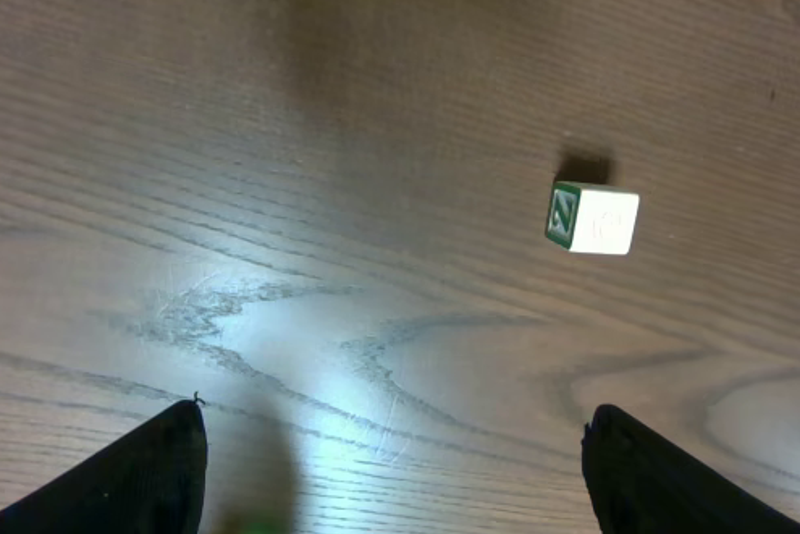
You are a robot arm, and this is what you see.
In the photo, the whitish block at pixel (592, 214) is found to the right of the gripper.
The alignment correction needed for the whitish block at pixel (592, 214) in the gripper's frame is 9.0cm right and 2.1cm down.
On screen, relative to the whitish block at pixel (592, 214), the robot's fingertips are lower.
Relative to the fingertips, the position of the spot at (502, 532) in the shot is lower.
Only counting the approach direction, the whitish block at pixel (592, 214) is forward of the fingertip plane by 15.1cm.
